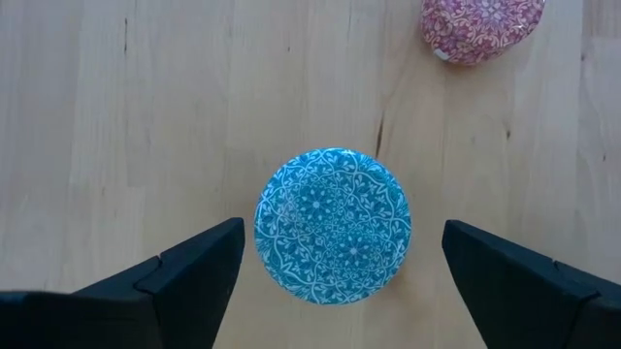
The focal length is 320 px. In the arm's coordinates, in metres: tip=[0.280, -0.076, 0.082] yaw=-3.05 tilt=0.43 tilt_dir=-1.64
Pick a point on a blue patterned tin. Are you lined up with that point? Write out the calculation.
Blue patterned tin: at (332, 225)
Where the gripper would land: (338, 229)
Offset right in the image ≈ -0.002 m
Offset up in the image ≈ 0.002 m
Image right, in the arm's axes = (cos(yaw), sin(yaw)) = (cos(-3.05), sin(-3.05)) = (-0.996, -0.091)
Image up, in the arm's axes = (-sin(yaw), cos(yaw)) = (0.091, -0.996)
Move = offset right × image right + offset up × image up = -0.002 × (-0.996, -0.091) + 0.002 × (0.091, -0.996) = (0.002, -0.002) m
Goal = tip + move = (0.280, -0.076) + (0.002, -0.002) = (0.282, -0.078) m
Distance to move = √(0.002² + (-0.002)²) = 0.003 m
Lined up (within 0.02 m)? 0.003 < 0.02, so yes
